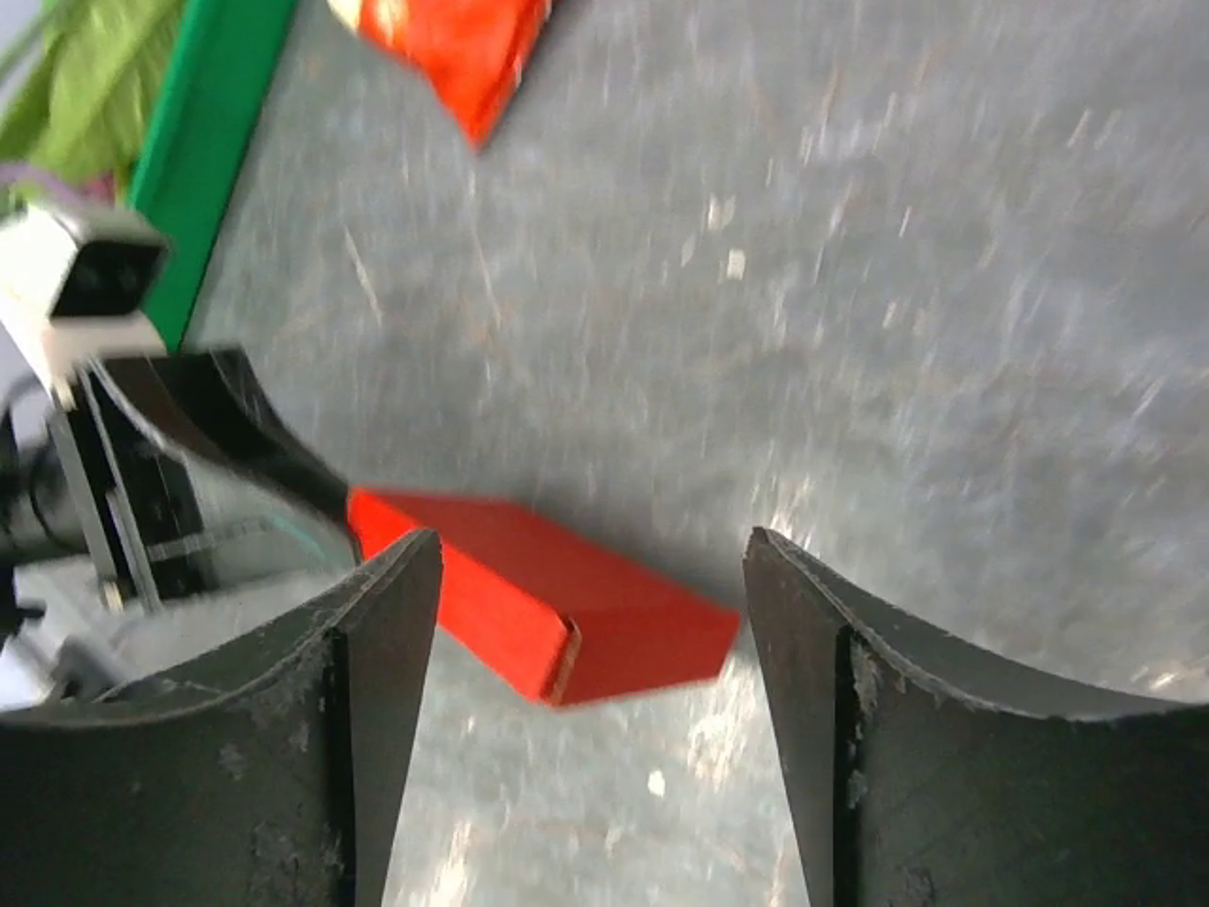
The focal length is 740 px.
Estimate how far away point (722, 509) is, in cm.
28.1
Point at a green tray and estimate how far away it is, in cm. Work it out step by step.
Location: (233, 38)
Endpoints: (146, 145), (236, 175)
Apparent size = sqrt((236 - 146)^2 + (175 - 145)^2) = 95 px
Physical size ≈ 6.0 cm
Distance from the camera = focal length * physical size / apparent size = 740 * 6.0 / 95 = 46.7 cm
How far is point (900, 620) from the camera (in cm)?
9.5
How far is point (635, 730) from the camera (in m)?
0.292
